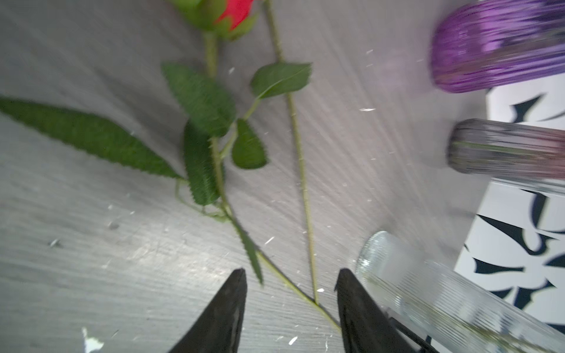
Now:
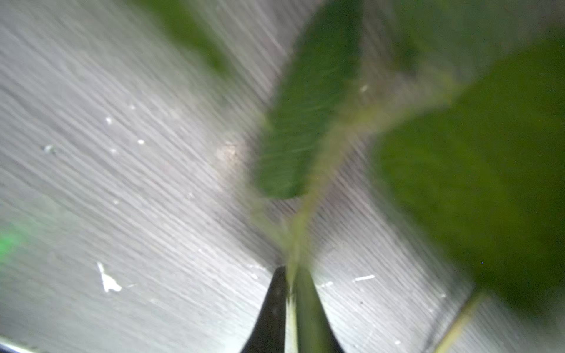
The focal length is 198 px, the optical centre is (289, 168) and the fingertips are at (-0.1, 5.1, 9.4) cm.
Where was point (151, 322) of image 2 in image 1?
out of view
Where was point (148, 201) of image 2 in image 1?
[134, 250]
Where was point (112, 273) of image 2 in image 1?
[96, 331]
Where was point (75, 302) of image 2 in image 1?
out of view
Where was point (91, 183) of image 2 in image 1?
[89, 255]
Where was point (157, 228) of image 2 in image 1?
[140, 266]
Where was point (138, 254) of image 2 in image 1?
[124, 298]
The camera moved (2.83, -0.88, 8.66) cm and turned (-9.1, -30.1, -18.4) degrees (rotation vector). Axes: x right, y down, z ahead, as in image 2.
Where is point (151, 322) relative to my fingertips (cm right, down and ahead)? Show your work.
Match in image 1: out of view, so can't triangulate
Estimated depth ≈ 11.5 cm
Right of the camera ≈ -8.1 cm
Down from the camera ≈ 8.4 cm
Offset = (right, down, depth) - fingertips = (-8.1, 8.4, 11.5) - (-0.1, 5.1, 9.4) = (-8.0, 3.3, 2.1) cm
Would closing now pinch that exact spot? no
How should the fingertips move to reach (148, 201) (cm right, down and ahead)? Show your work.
Match in image 1: (134, 250)
Lens distortion: small
Without the rotation = (134, 250) rotated by (9.1, 30.1, 18.4) degrees = (254, 176)
Shift in x = 254 - 148 = 106 px
Pixels from centre = 254 - 289 = -35 px
Depth = (focal length · move right - pixels from centre · move ahead) / shift = (198 · 2.83 - (-35) · 8.66) / 106 = (560.34 - (-303.1)) / 106 = 863.44 / 106 = 8.1 cm
Right of the camera = (x - centre x) · depth / focal length = (148 - 289) · 8.1 / 198 = -5.8 cm
Down from the camera = (y - centre y) · depth / focal length = (201 - 168) · 8.1 / 198 = 1.4 cm
Offset = (right, down, depth) - fingertips = (-5.8, 1.4, 8.1) - (-0.1, 5.1, 9.4) = (-5.7, -3.7, -1.3) cm
Would closing now pinch that exact spot? no
